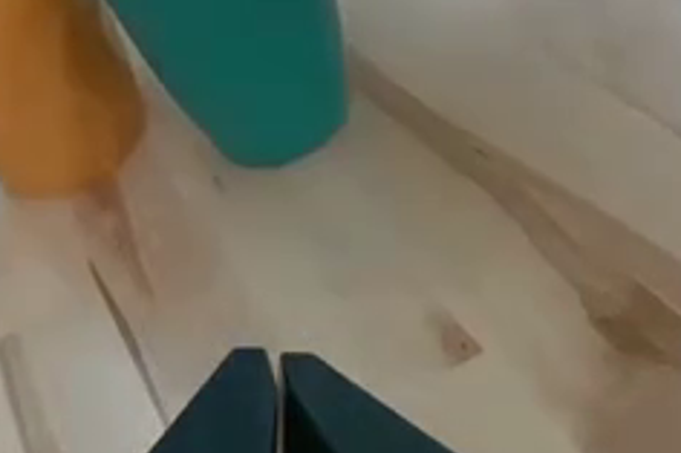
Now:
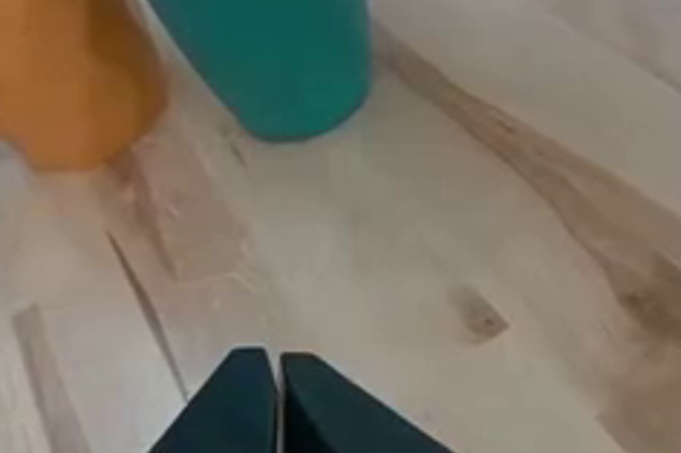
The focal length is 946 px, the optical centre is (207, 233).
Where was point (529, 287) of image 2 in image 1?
[503, 309]
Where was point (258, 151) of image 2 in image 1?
[235, 176]
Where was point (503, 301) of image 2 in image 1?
[477, 324]
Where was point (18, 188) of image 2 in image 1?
out of view
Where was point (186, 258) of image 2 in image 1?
[165, 284]
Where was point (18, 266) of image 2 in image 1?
out of view
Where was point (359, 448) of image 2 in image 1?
on the gripper
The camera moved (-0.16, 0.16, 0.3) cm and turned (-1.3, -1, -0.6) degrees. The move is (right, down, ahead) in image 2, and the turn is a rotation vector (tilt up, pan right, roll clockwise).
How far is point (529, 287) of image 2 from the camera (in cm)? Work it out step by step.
In image 1: (503, 309)
Lens distortion: small
Corrected for the turn = (503, 309) rotated by (1.3, 1, 0.6) degrees = (520, 291)
Disparity in x = 520 - 529 = -9 px, too small to triangulate
Depth ~ 26.3 cm
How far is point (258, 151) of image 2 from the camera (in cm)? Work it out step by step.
In image 1: (235, 176)
Lens distortion: small
Corrected for the turn = (235, 176) rotated by (1.3, 1, 0.6) degrees = (252, 155)
Disparity in x = 252 - 258 = -6 px, too small to triangulate
Depth ~ 34.7 cm
